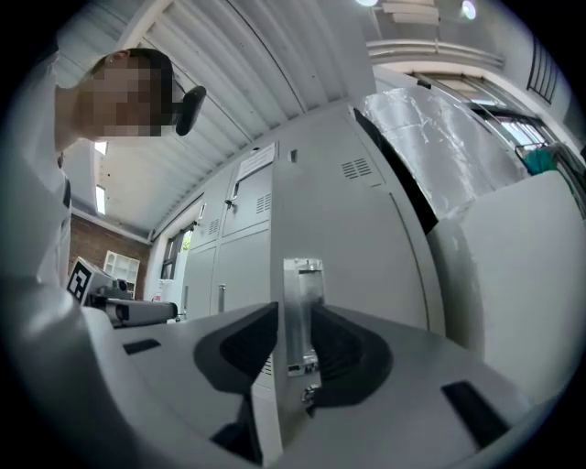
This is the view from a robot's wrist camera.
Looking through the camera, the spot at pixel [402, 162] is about 0.28m away.
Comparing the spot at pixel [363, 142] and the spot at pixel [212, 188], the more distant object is the spot at pixel [212, 188].
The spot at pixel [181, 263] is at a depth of 2.25m.
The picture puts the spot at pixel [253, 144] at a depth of 1.48m.
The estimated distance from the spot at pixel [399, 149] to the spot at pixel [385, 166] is 0.09m.
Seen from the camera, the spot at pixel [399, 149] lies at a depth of 0.29m.
